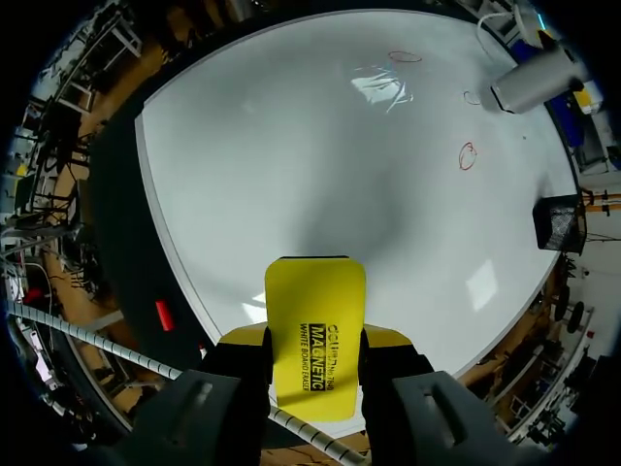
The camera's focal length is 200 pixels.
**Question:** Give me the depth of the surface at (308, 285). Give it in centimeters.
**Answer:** From the viewpoint of this photo, the surface at (308, 285) is 8.8 cm away.

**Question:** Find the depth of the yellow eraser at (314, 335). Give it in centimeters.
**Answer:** The scene depth at the yellow eraser at (314, 335) is 8.6 cm.

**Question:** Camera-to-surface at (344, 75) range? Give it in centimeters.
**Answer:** From where the picture was taken, the surface at (344, 75) is about 18.0 cm away.

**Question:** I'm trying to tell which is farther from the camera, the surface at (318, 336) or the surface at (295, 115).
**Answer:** Comparing how far the surface at (318, 336) and the surface at (295, 115) are from the camera, the farther is the surface at (295, 115).

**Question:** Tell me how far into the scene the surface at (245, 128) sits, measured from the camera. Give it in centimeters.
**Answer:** The surface at (245, 128) sits 18.2 cm from the camera.

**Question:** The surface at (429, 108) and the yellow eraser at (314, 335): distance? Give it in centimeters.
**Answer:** The estimated distance from the yellow eraser at (314, 335) to the surface at (429, 108) is 25.9 cm.

